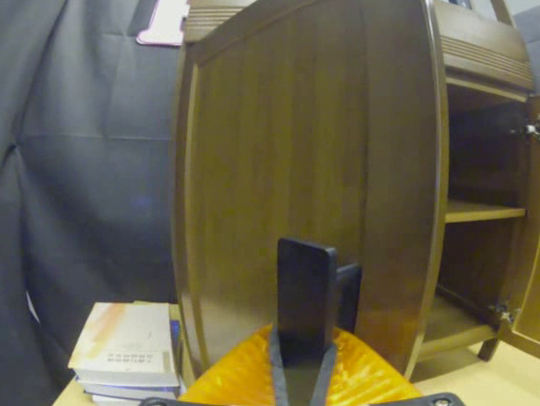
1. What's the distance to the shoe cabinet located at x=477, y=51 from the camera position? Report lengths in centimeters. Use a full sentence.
Looking through the camera, the shoe cabinet located at x=477, y=51 is about 34.7 centimeters away.
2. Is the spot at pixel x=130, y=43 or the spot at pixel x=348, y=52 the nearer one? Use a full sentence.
Between the spot at pixel x=130, y=43 and the spot at pixel x=348, y=52, the one that comes first in depth is the spot at pixel x=348, y=52.
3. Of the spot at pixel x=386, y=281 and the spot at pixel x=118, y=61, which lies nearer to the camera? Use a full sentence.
Checking the spot at pixel x=386, y=281 against the spot at pixel x=118, y=61, the one with less depth is the spot at pixel x=386, y=281.
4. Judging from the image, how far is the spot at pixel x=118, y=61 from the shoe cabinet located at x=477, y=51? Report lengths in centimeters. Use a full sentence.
Measured in 3D, the distance from the spot at pixel x=118, y=61 to the shoe cabinet located at x=477, y=51 is 99.3 centimeters.
